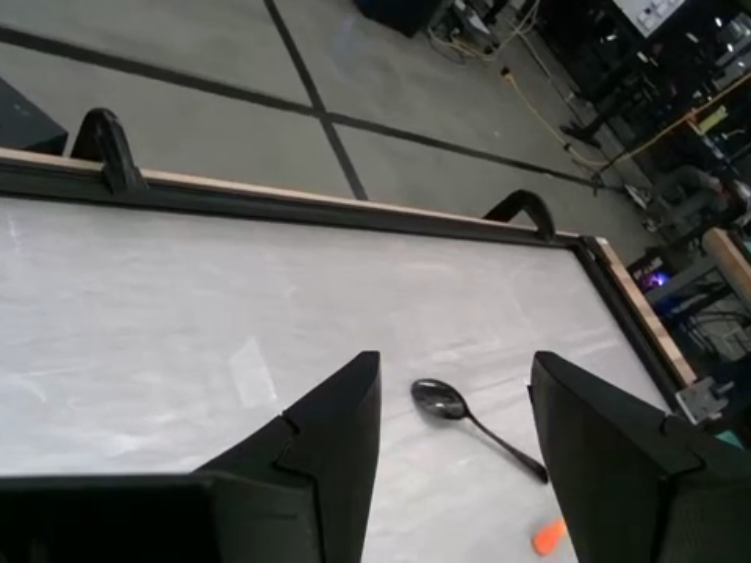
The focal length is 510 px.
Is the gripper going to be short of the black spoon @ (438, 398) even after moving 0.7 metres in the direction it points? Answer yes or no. no
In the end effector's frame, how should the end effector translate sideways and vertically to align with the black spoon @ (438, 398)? 0.014 metres right, 0.197 metres down
